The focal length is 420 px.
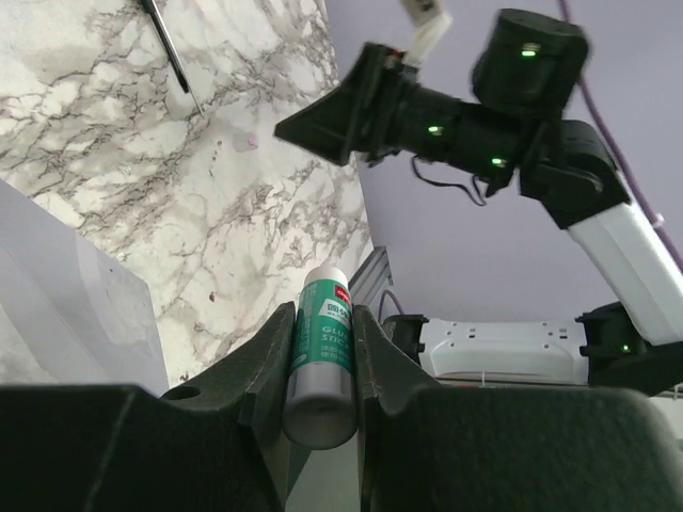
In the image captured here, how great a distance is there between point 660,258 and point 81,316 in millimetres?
465

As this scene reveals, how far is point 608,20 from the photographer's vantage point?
58.7cm

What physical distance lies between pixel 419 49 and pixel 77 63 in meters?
0.26

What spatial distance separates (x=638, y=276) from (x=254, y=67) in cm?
45.9

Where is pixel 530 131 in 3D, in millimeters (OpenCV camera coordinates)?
(151, -105, 337)

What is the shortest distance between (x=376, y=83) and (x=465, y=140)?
86 millimetres

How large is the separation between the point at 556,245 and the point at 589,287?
103mm

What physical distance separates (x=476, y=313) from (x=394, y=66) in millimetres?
640

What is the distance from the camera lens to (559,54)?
29.1 cm

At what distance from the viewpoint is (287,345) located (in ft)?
0.34

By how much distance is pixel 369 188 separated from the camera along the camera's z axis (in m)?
0.81

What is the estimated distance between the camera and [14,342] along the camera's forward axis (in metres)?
0.24

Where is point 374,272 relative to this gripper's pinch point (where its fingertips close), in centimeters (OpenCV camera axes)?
(6.4, 0.4, 67.7)

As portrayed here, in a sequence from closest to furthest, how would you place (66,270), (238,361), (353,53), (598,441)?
(598,441) < (238,361) < (66,270) < (353,53)

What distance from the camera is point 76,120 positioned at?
28.8 centimetres

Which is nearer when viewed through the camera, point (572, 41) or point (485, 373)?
point (572, 41)

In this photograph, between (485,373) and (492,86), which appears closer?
(492,86)

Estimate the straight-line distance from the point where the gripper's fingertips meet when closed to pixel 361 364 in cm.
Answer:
5.7

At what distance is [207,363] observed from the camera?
1.304 feet

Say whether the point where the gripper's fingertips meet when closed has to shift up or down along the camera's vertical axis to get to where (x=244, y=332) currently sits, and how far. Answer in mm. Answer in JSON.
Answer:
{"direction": "down", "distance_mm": 58}

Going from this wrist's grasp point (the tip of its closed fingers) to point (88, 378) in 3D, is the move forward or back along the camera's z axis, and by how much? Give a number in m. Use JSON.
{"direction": "forward", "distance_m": 0.135}

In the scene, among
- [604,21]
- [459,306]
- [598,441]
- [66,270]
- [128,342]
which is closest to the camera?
[598,441]

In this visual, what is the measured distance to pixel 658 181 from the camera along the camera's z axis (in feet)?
2.12

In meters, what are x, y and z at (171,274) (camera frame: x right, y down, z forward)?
(-0.151, 0.012, 0.362)

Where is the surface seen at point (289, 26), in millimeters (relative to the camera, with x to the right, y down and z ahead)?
(-76, -324, 572)

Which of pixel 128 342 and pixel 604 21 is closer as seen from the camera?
pixel 128 342

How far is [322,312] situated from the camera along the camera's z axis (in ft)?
0.43
